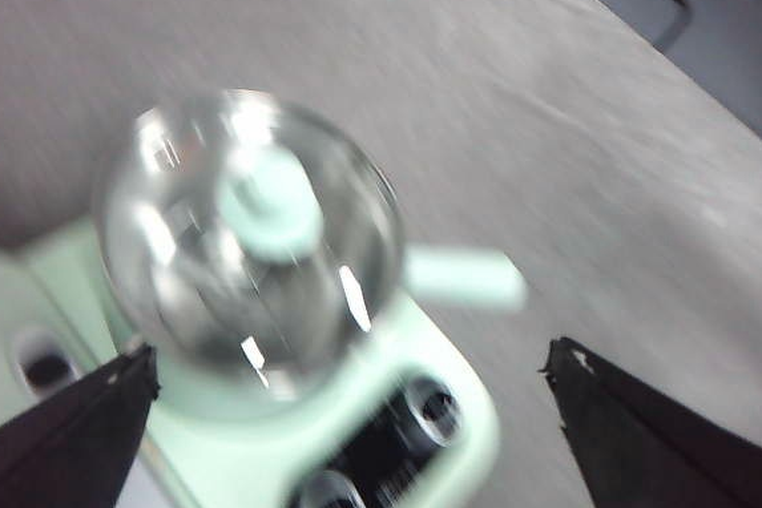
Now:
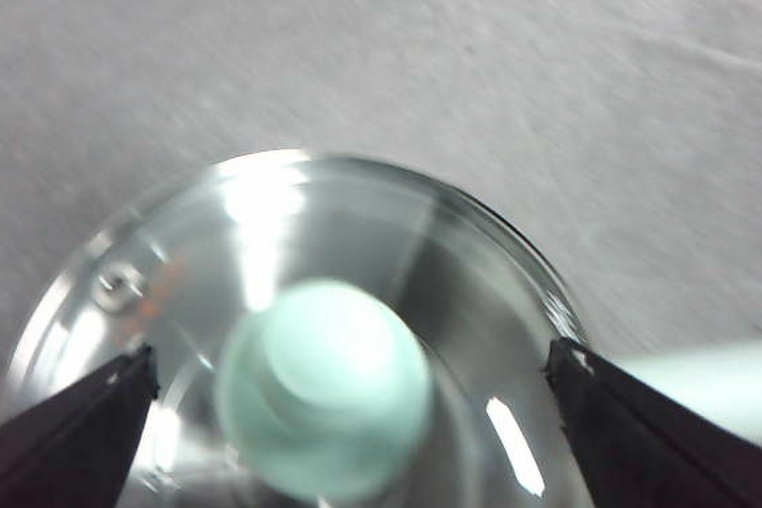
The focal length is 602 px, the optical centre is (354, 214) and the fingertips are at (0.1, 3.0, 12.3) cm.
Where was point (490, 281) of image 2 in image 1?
[366, 210]
